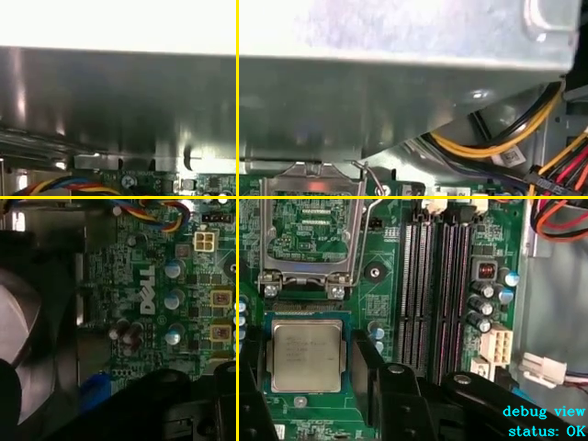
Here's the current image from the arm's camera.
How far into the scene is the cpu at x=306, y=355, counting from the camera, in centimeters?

15.6

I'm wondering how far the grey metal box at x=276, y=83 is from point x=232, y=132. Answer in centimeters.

5.5

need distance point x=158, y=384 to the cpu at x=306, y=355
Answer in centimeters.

7.1

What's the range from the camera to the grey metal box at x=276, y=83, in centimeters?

6.0

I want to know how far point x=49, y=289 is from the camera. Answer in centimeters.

13.1

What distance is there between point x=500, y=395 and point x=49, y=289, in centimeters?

15.0

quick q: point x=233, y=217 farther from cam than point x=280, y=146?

yes

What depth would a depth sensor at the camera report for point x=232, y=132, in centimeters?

11.3

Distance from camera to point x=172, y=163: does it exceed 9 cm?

yes

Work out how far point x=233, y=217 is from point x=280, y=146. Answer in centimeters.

6.1

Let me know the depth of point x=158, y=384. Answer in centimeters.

10.0

